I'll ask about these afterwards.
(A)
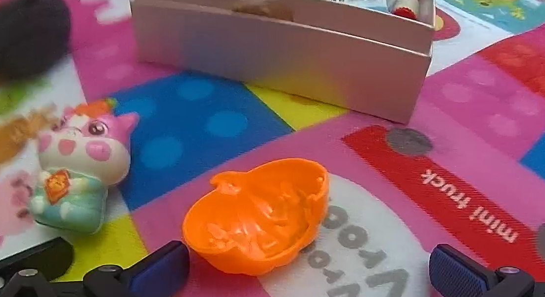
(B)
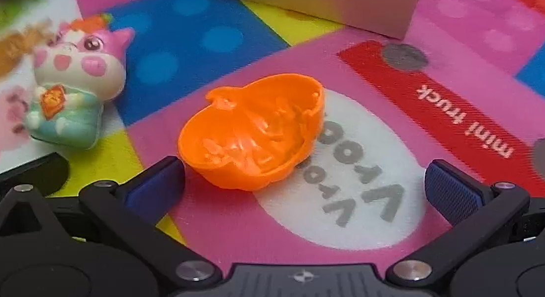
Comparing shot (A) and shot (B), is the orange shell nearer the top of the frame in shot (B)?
yes
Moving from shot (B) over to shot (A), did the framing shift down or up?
up
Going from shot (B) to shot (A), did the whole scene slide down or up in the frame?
down
